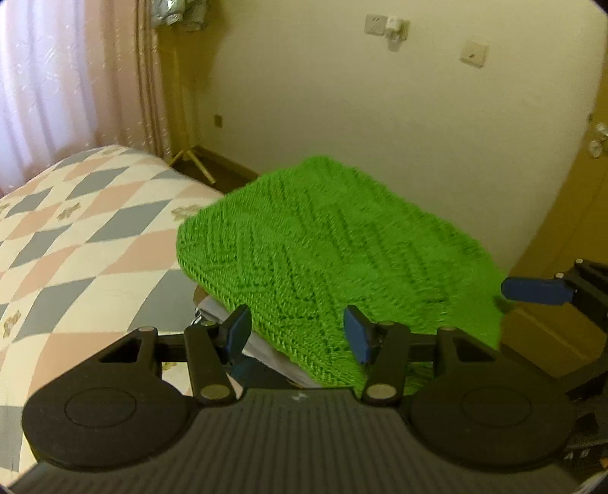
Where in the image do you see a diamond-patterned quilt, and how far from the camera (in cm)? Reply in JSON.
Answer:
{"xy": [75, 235], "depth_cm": 51.4}

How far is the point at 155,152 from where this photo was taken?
5.350 feet

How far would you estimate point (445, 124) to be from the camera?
36.30 inches

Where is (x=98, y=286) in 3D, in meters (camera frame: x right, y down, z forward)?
(-0.351, 0.078, 0.403)

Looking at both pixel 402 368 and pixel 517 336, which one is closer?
pixel 402 368

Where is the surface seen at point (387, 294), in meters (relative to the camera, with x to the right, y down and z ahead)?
(0.063, 0.037, 0.191)

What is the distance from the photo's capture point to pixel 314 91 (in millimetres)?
1207

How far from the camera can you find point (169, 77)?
138.5cm

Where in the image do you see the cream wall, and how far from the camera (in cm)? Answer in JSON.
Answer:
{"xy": [418, 114], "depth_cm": 97.1}

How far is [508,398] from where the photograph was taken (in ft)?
0.15

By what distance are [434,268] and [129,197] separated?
27.85 inches

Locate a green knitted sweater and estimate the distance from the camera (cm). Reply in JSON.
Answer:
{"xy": [334, 251], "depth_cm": 22.4}

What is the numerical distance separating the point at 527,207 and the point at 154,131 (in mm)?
2038

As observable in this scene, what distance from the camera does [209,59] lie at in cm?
146.3

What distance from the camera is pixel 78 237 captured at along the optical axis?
1.668 ft

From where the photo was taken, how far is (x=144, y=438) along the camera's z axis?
0.04 metres

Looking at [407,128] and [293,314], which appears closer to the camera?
[293,314]

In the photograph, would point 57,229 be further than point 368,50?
No

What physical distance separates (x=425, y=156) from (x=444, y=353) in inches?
45.42

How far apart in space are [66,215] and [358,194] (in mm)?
755
